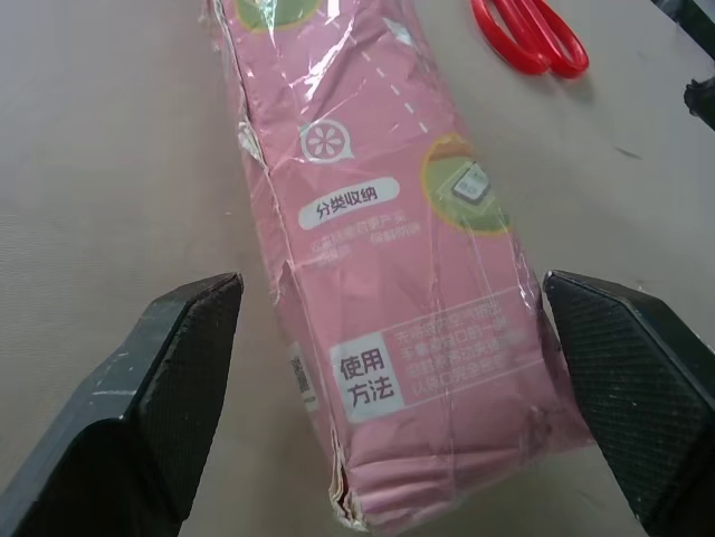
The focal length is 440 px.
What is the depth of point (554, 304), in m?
0.09
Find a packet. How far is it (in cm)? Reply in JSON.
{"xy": [380, 223], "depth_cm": 9.4}
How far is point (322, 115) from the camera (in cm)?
10.4
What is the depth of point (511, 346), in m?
0.09
